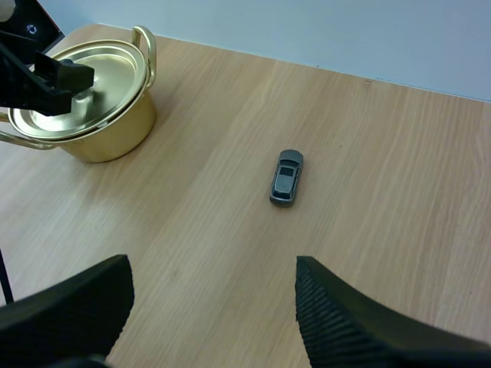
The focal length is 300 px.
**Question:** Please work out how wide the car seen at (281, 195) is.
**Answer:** It's about 2.4 centimetres across.

